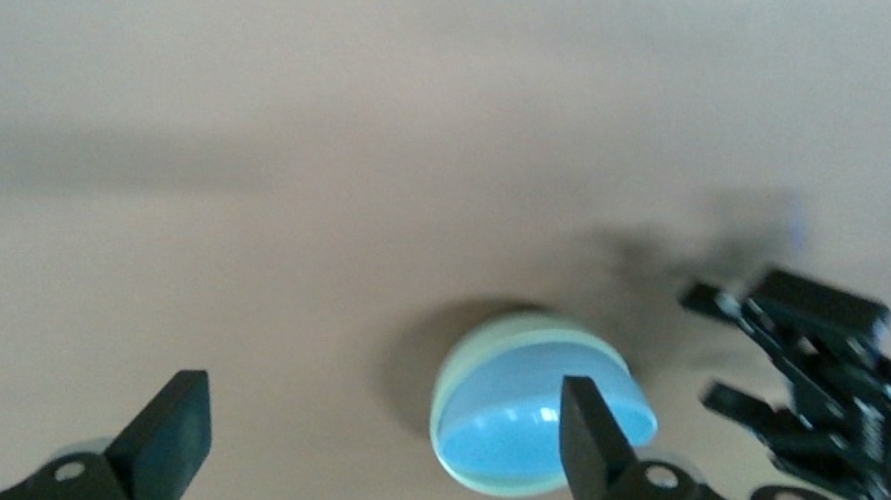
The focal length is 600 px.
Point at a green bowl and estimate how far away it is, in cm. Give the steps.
Position in the image: (457, 379)
Opposite edges: (434, 449), (621, 357)
Span in the image = √((621 - 434)² + (449 - 357)²) = 208 px
True span ≈ 12.6 cm
Distance from the camera = focal length × true span / span in the image = 600 × 12.6 / 208 = 36.3 cm
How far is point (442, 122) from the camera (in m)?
0.344
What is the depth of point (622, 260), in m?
0.401
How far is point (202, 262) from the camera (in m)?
0.357
